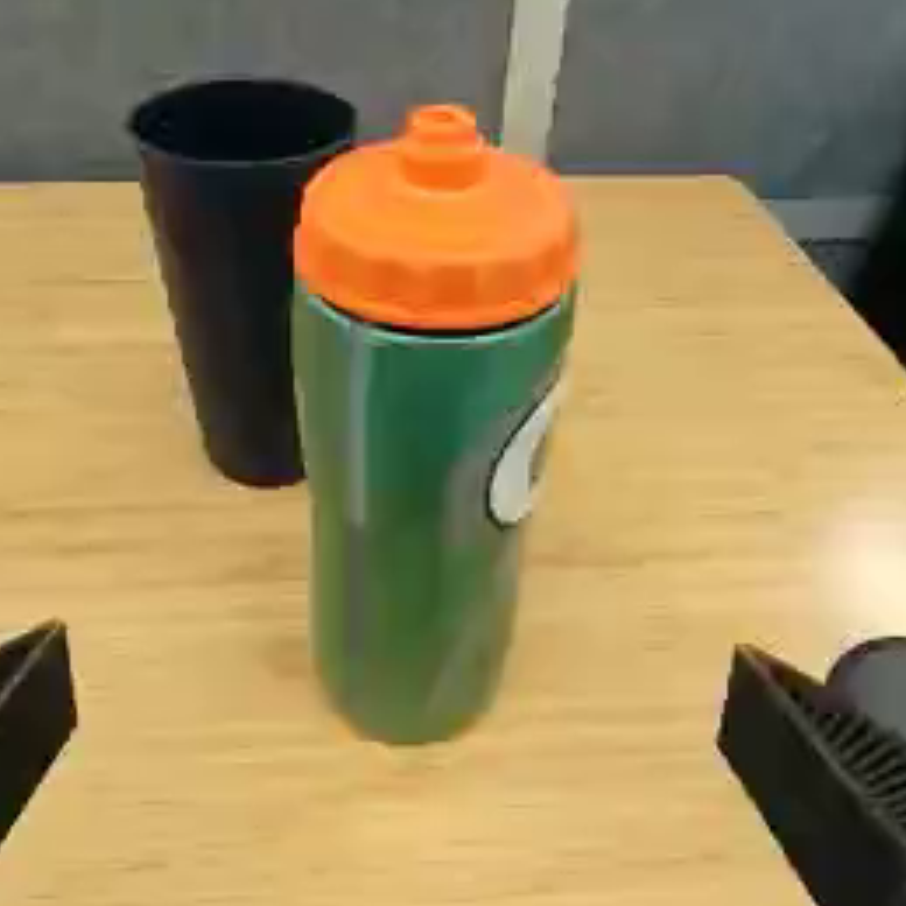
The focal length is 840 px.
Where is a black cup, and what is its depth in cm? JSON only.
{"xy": [288, 127], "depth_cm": 33.9}
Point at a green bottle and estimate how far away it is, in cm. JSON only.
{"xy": [428, 239], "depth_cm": 17.6}
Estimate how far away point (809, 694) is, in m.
0.16
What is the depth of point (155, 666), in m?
0.33
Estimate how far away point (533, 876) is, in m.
0.27
